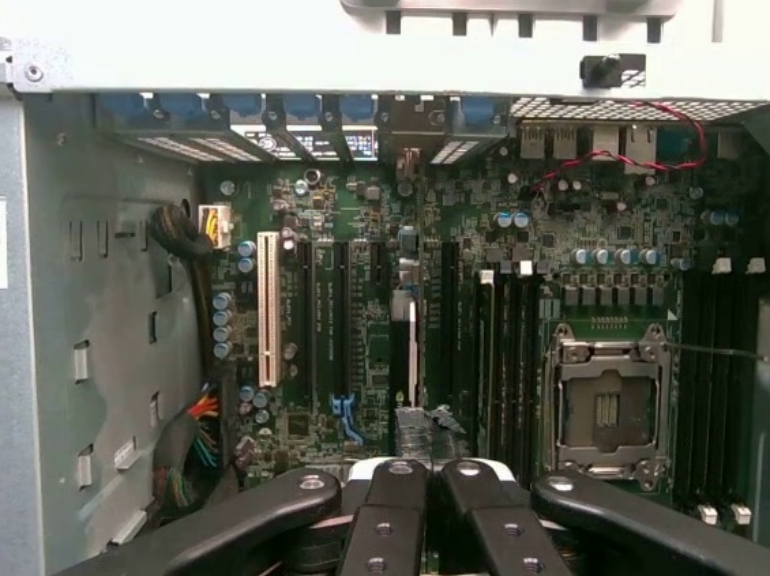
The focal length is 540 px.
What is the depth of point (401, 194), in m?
0.304
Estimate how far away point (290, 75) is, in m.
0.154
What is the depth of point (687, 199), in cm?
31.3
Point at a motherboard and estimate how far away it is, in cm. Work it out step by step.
Pixel: (502, 293)
Edge pixels: (215, 297), (701, 317)
Span in pixels = sqrt((701 - 215)**2 + (317 - 297)**2) = 486 px
Real span ~ 28.3 cm
Depth = focal length * real span / span in pixels = 540 * 28.3 / 486 = 31.4 cm
